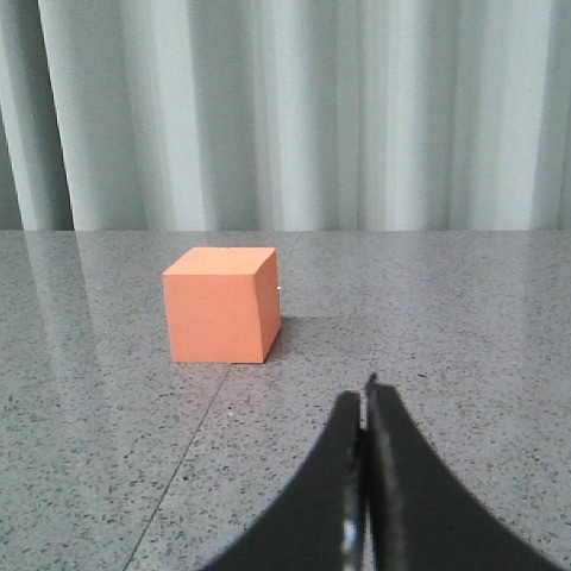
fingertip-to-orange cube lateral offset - left 9.0 centimetres
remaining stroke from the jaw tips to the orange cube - 24.4 centimetres
